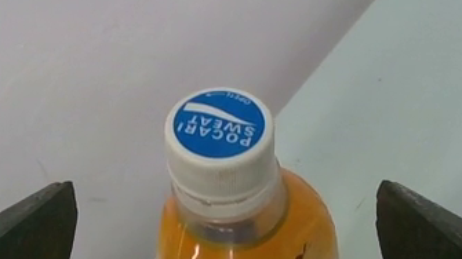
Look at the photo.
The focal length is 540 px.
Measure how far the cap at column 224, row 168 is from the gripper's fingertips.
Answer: 1.9 cm
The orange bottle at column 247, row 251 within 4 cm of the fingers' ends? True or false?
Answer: true
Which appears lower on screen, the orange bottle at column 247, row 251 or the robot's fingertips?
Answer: the orange bottle at column 247, row 251
